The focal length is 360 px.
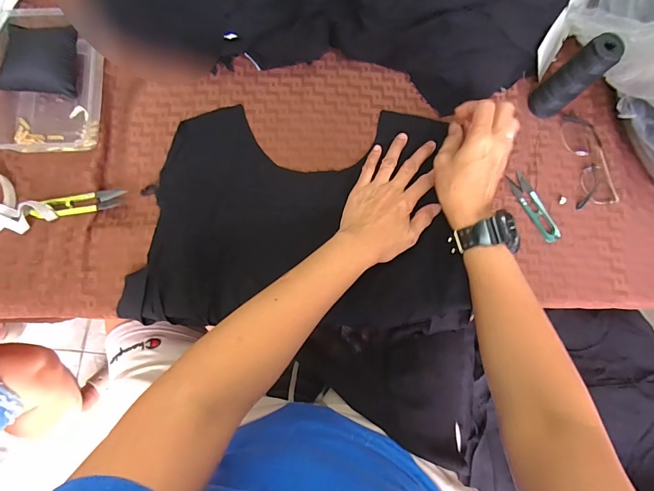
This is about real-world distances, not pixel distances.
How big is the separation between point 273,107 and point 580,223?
42.9cm

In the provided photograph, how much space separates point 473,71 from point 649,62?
17.1 centimetres

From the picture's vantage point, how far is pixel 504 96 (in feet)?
1.63

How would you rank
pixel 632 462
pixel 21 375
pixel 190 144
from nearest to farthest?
1. pixel 190 144
2. pixel 632 462
3. pixel 21 375

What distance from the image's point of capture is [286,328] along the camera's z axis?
1.049 feet

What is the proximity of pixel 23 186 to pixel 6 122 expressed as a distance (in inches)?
3.21

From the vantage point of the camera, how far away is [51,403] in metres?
0.67

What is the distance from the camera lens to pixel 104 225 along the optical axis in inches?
16.58

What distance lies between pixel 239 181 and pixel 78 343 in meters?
0.89

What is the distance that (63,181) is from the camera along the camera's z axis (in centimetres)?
42.0

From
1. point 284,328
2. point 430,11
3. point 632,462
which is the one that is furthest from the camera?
point 632,462

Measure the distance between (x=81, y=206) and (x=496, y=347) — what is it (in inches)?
18.71

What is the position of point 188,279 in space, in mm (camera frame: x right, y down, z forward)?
(-157, 38, 410)

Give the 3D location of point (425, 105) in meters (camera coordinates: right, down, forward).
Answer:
(0.133, -0.189, 0.487)

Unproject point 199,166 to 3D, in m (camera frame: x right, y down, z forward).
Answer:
(-0.157, -0.097, 0.442)

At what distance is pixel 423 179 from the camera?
1.480ft

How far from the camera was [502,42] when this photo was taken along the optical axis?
428 mm

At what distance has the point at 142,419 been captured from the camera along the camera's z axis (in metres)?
0.25

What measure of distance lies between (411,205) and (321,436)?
280 mm

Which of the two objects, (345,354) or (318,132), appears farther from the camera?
(345,354)

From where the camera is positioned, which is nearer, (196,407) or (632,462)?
(196,407)

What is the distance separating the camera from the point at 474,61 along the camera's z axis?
0.44 m
